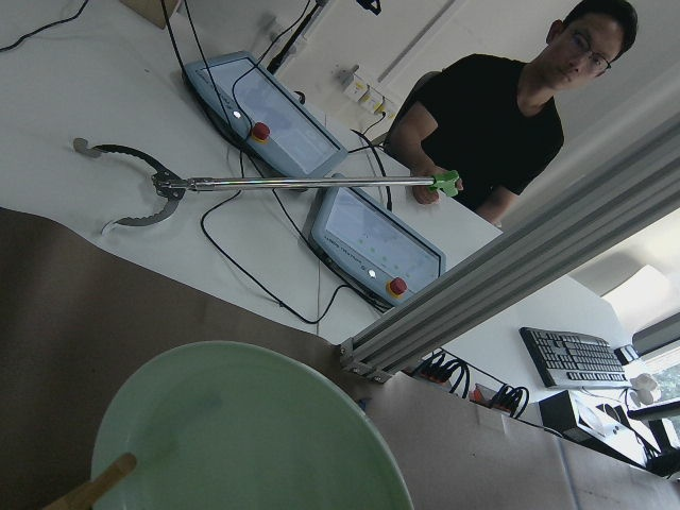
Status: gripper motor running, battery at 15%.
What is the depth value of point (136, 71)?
3 feet

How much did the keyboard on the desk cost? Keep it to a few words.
Can't tell from the photo.

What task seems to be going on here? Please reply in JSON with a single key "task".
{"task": "a seated man is holding out a long reacher-grabber tool over the table"}

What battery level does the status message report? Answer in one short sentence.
The battery is at 15%.

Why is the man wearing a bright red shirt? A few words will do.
His shirt is black, not red.

